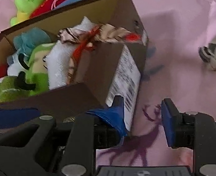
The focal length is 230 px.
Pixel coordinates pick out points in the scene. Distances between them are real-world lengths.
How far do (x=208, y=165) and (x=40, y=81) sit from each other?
1.168 feet

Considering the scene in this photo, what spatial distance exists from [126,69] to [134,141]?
95 millimetres

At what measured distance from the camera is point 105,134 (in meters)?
0.102

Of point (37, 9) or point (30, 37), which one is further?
point (37, 9)

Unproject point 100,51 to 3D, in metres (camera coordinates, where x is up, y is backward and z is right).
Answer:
(0.040, -0.257, -0.009)

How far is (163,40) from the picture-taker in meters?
0.395

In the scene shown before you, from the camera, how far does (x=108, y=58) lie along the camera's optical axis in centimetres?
27.0

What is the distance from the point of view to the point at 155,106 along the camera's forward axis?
0.312m

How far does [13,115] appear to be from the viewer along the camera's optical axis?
21.1cm

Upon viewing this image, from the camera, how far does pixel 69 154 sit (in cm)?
7.2

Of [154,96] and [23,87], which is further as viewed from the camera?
[23,87]

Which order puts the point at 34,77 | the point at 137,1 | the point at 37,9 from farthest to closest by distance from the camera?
the point at 37,9 → the point at 137,1 → the point at 34,77

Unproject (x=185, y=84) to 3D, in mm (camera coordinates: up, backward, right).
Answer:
(4, -304, 103)

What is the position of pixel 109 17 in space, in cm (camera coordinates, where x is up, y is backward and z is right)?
(12.1, -39.6, 0.1)

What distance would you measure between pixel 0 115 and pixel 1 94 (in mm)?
174

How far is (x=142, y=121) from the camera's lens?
0.307 meters

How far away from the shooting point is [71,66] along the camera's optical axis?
0.287 m

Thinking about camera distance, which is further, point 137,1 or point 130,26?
point 137,1

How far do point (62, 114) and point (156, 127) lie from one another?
0.113 meters

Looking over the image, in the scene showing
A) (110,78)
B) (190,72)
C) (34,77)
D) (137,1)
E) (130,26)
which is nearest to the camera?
(110,78)

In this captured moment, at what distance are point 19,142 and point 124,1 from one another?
0.968ft

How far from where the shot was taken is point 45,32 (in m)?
0.466
